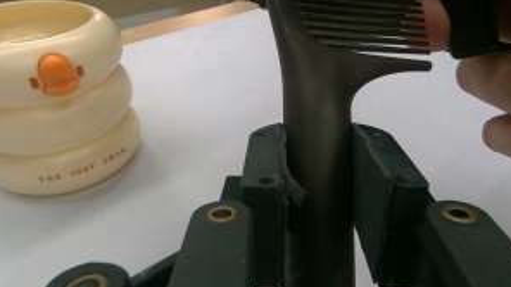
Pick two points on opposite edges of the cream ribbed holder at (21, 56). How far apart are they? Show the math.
Physical size: about 12.7 cm
Edges: (10, 2), (53, 193)
Size in pixels = sqrt((53 - 10)^2 + (193 - 2)^2) = 196 px
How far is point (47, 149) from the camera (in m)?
0.217
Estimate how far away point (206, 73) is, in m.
0.390
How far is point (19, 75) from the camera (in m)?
0.187
